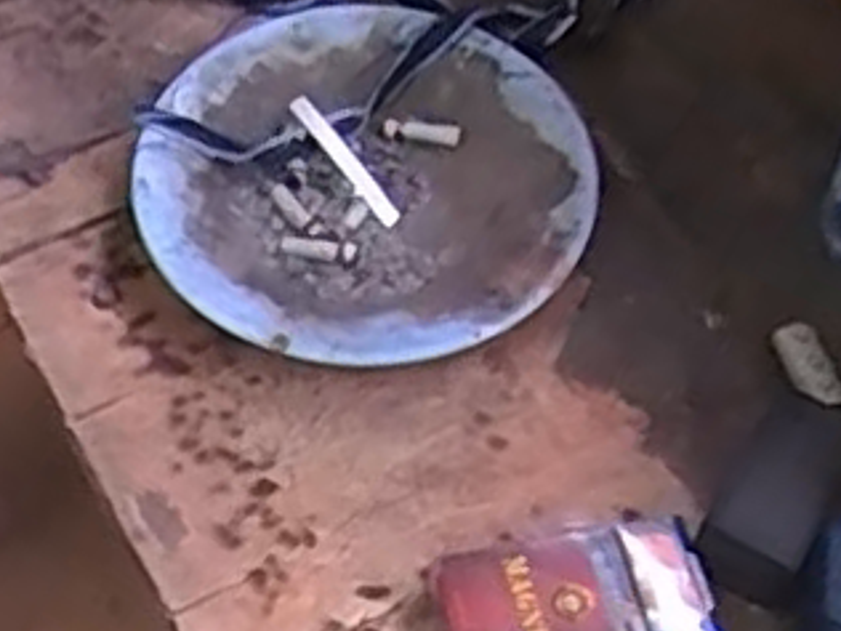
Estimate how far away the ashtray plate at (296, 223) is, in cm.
64.3
